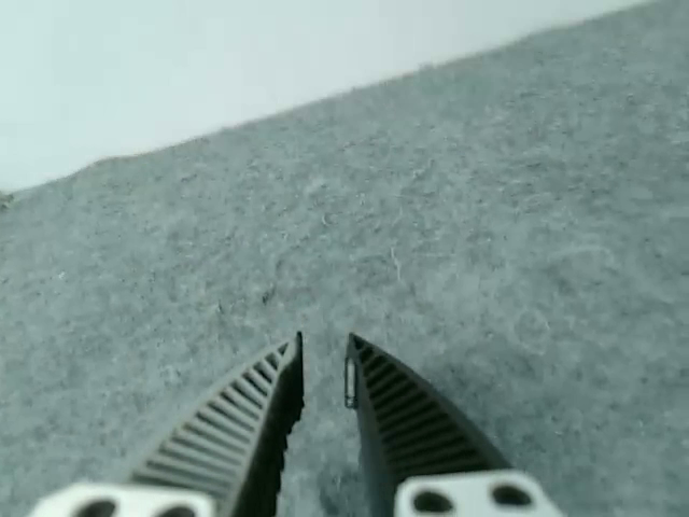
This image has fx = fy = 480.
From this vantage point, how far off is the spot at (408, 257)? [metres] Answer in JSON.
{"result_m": 0.238}
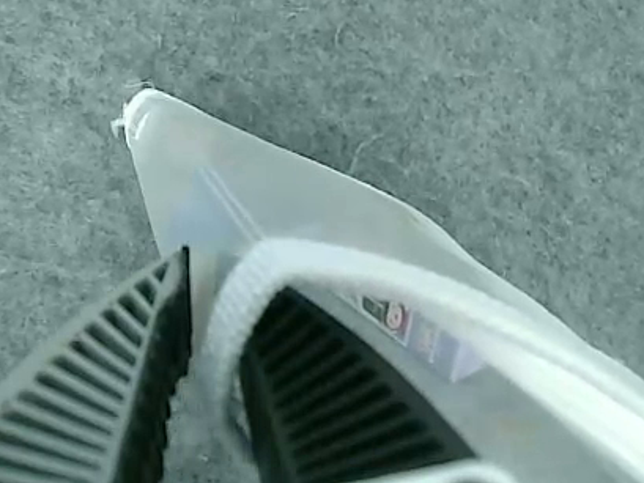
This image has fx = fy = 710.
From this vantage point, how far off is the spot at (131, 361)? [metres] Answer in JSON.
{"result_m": 0.100}
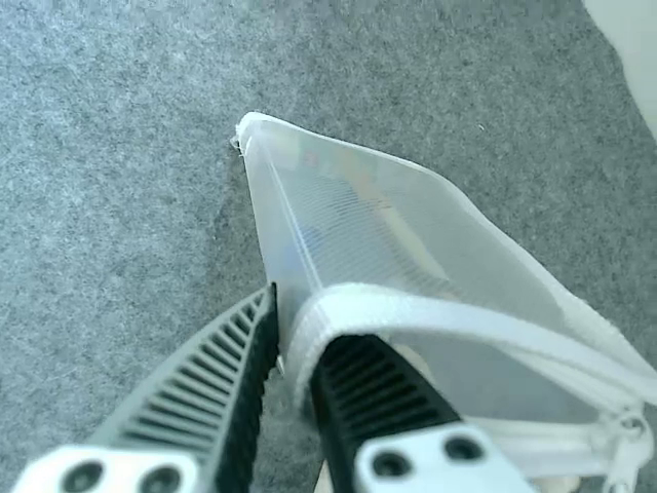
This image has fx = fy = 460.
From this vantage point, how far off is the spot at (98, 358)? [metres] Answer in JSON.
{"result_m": 0.240}
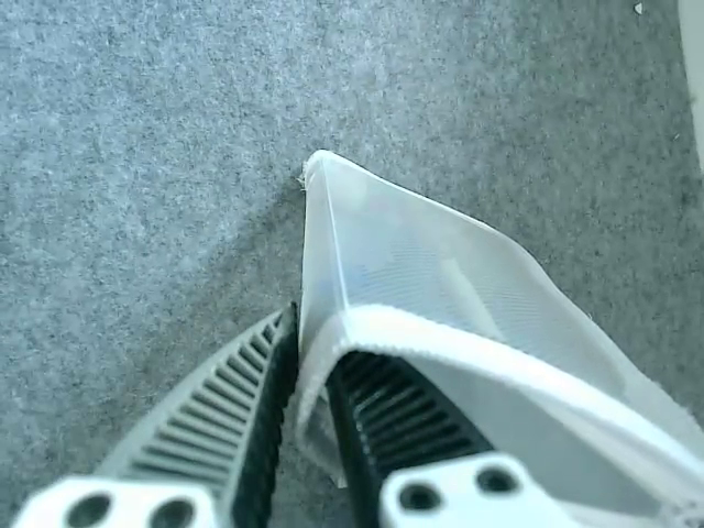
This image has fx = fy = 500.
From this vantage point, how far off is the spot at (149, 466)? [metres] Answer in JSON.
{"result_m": 0.078}
